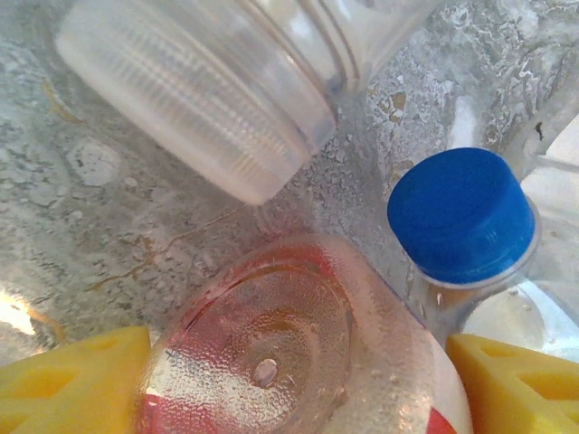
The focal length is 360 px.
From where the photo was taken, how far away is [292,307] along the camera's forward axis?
0.249ft

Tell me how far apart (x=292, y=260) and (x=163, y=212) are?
0.037m

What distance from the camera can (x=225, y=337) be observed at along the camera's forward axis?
0.250 ft

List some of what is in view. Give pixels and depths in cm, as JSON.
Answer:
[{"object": "red-labelled bottle", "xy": [272, 362], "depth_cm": 7.2}]

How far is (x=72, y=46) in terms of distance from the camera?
0.148 feet

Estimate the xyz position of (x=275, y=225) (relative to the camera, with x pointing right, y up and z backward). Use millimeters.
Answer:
(-5, -2, -106)

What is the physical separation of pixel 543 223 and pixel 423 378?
129mm

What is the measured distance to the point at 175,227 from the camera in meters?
0.094

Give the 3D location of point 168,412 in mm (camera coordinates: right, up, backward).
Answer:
(-25, -40, -71)

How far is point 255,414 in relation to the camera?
0.226 ft

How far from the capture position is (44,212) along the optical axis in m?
0.081

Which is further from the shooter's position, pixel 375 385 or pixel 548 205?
pixel 548 205

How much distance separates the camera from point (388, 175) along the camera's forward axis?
11.6 cm

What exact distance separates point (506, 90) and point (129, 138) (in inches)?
4.84

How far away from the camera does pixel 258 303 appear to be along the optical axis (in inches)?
3.08

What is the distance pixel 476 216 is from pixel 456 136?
59 mm

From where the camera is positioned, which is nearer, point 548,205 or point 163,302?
point 163,302
